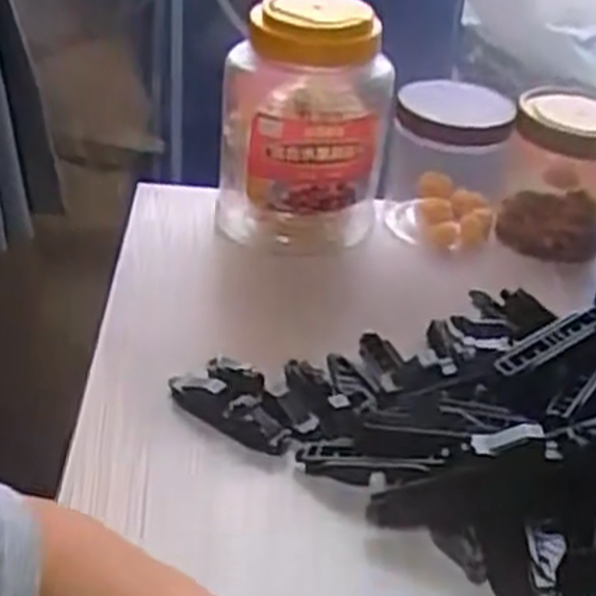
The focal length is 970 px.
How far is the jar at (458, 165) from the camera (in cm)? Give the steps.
Edge pixels: (464, 82), (435, 249)
Real size: about 12.4 cm
Size in pixels = sqrt((464 - 435)^2 + (249 - 82)^2) = 169 px
Distance = focal length * real size / size in pixels = 970 * 12.4 / 169 = 71.2 cm
